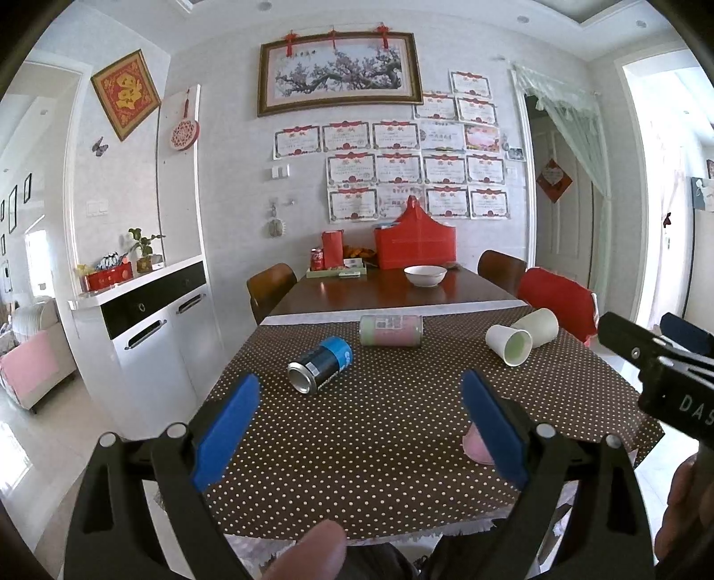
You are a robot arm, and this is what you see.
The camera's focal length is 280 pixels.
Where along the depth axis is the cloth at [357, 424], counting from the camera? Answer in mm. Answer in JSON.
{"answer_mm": 381}
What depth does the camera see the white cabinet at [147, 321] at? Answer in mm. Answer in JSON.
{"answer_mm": 1017}
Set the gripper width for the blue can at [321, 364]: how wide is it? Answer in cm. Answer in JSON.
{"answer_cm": 6.0}
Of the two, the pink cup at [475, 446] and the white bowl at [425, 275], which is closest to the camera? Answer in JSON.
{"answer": "pink cup"}
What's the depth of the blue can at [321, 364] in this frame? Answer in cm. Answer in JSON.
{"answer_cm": 45.6}
